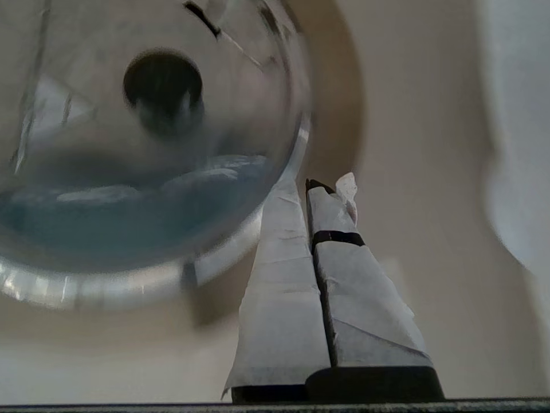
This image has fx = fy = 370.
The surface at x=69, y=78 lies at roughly 226 millimeters from the camera.
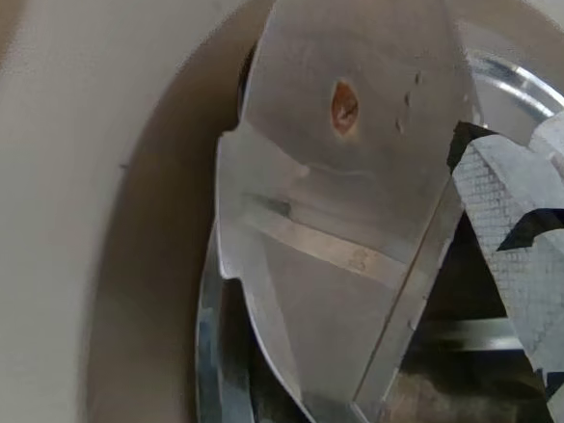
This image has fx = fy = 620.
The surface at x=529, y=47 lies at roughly 273 millimeters from the camera.
